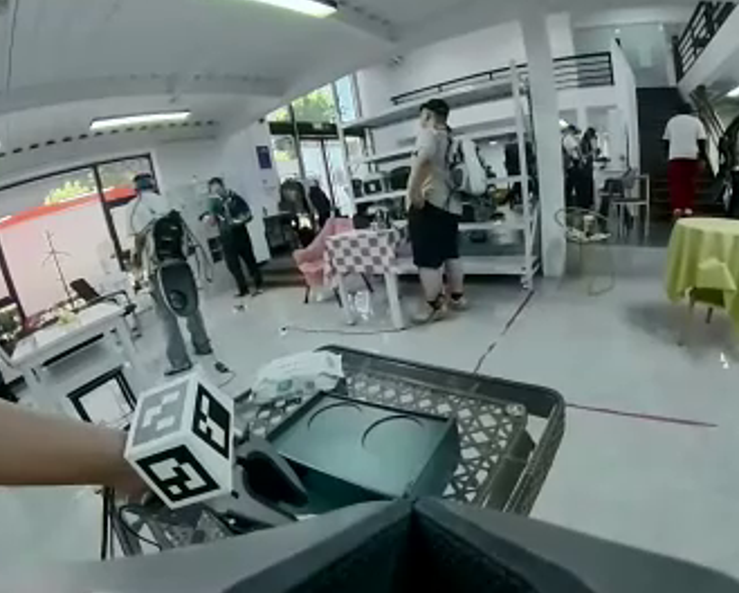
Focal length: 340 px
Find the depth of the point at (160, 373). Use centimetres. 279.2
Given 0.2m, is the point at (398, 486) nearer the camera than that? No.
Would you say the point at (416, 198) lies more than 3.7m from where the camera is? No.
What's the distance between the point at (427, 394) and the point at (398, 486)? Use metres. 0.286
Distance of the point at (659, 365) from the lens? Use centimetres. 141.9
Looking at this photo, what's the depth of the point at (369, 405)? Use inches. 20.9
